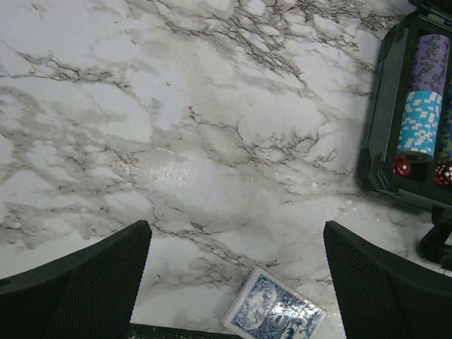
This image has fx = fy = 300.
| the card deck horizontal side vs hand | Right |
